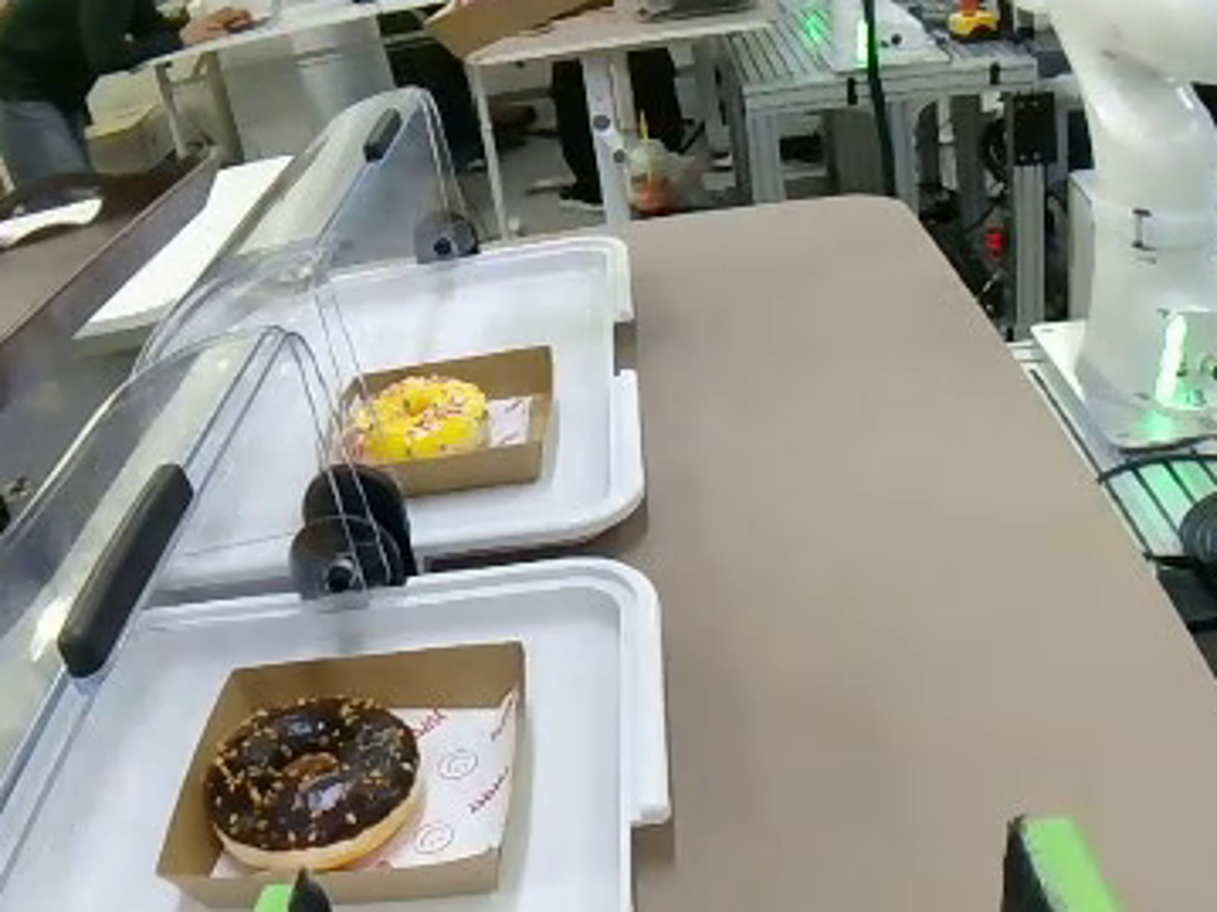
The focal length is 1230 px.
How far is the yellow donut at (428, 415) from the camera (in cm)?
76.9
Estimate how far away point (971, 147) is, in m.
2.62
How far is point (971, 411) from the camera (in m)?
0.73
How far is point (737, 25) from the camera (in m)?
2.16
